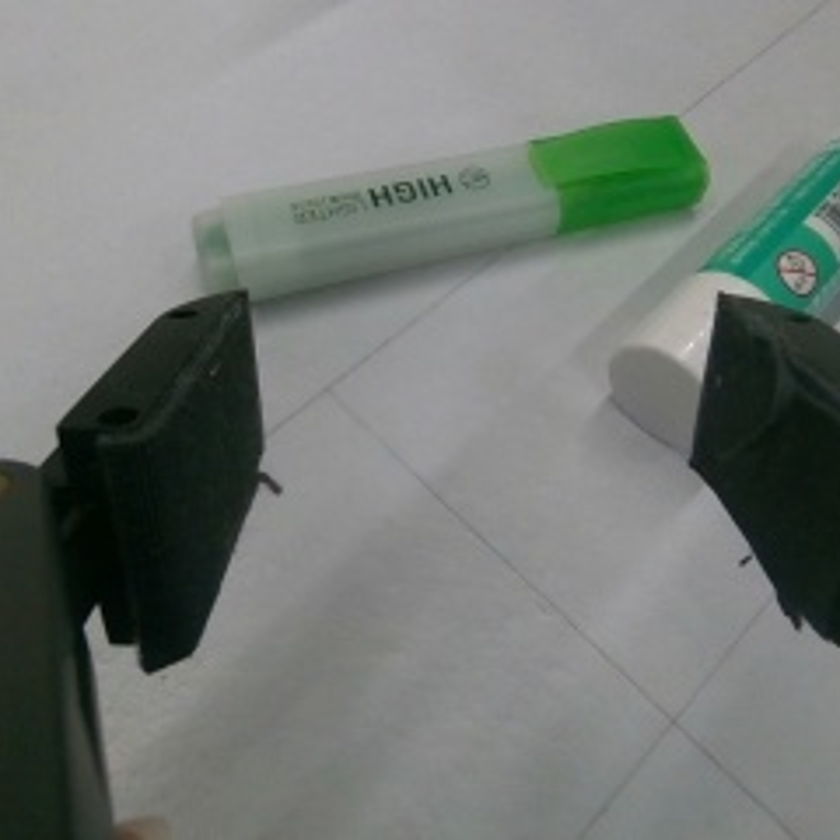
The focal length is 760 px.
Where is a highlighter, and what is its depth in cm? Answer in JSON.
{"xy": [442, 208], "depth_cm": 17.0}
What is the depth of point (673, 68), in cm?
21.5
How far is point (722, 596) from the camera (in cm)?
14.3
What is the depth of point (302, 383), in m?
0.162
